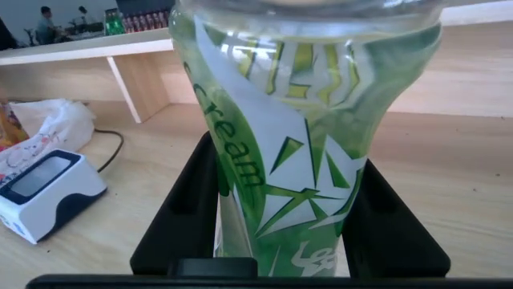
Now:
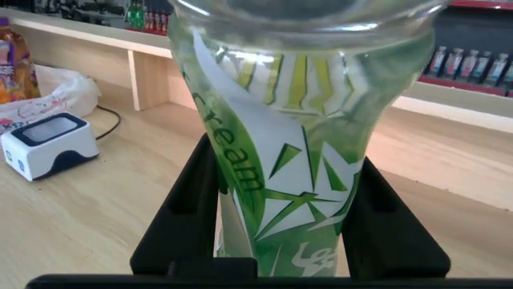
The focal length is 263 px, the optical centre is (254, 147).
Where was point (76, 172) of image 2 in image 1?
[86, 217]
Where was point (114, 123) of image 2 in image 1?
[116, 145]
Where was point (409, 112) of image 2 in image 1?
[482, 32]
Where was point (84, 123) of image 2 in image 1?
[78, 157]
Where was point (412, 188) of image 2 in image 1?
[501, 130]
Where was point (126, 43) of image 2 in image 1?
[102, 50]
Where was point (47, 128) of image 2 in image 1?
[38, 174]
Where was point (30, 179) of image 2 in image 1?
[34, 242]
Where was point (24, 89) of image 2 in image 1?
[6, 135]
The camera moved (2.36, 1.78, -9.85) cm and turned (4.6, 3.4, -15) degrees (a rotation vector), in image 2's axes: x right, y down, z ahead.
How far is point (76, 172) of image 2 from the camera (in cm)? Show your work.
Same point in image 1: (86, 217)
Lens distortion: small
Without the rotation = (86, 217) rotated by (-4.6, -3.4, 15) degrees = (44, 192)
Parallax in x = 44 − 76 = -32 px
Pixels from centre = 44 − 254 = -210 px
Depth = (focal length × move right − pixels from centre × move ahead) ÷ parallax = (263 × 2.36 − (-210) × (-9.85)) ÷ (-32) = (620.68 − 2068.5) ÷ (-32) = -1447.82 ÷ (-32) = 45.2 cm
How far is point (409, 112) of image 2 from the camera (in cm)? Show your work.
Same point in image 1: (482, 32)
Lens distortion: small
Without the rotation = (482, 32) rotated by (-4.6, -3.4, 15) degrees = (469, 117)
Parallax in x = 469 − 409 = 60 px
Pixels from centre = 469 − 254 = 215 px
Depth = (focal length × move right − pixels from centre × move ahead) ÷ parallax = (263 × 2.36 − 215 × (-9.85)) ÷ 60 = (620.68 − (-2117.75)) ÷ 60 = 2738.43 ÷ 60 = 45.6 cm
